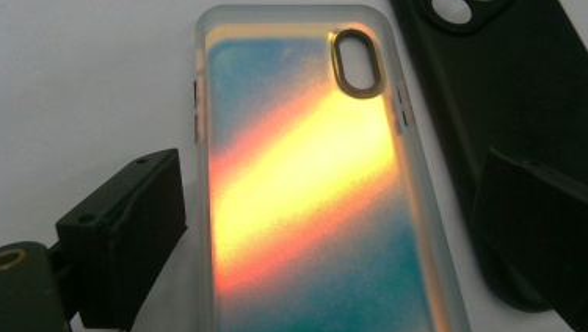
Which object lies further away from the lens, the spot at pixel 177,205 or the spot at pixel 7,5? The spot at pixel 7,5
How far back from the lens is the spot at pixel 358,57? 5.4 inches
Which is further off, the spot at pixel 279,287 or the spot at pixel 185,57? The spot at pixel 185,57
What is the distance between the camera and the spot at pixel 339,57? 5.2 inches
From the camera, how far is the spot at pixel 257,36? 5.2 inches
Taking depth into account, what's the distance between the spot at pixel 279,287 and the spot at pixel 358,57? 3.7 inches
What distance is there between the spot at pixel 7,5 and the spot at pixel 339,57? 5.0 inches
